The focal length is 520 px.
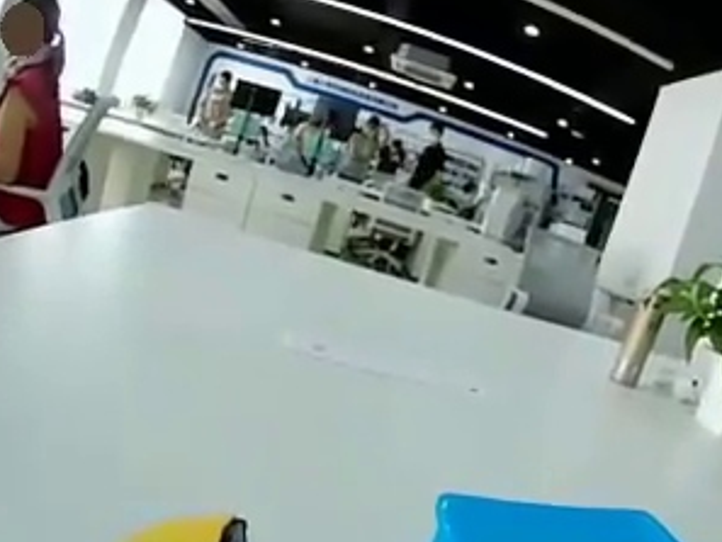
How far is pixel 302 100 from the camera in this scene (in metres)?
5.736

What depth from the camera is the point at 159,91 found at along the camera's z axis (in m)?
6.041

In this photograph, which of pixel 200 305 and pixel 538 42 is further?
pixel 538 42

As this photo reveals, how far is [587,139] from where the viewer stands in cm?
520.9

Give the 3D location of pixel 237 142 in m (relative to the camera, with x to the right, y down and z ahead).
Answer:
(-1.428, -1.392, 5.469)

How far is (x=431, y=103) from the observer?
17.889 ft

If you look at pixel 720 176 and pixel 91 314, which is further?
pixel 720 176

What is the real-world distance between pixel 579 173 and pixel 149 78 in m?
5.401

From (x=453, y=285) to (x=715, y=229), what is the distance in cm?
176.5

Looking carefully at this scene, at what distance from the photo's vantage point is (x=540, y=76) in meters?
4.755

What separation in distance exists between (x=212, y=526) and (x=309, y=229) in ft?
8.832

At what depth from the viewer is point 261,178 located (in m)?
2.715

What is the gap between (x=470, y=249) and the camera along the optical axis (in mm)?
2911

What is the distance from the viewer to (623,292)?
3.205 metres

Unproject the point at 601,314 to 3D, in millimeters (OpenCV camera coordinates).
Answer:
(1426, 266, 2806)

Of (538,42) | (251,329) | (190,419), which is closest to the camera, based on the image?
(190,419)

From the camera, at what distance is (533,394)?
66.5cm

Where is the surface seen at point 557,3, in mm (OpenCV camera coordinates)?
(1333, -2012, 3221)

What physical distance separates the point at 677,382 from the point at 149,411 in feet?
2.958

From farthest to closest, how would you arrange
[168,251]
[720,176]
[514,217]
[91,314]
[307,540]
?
[514,217], [720,176], [168,251], [91,314], [307,540]

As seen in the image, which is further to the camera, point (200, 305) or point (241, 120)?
point (241, 120)

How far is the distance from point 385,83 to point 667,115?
10.473 ft

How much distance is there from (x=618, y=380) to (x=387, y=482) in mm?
646
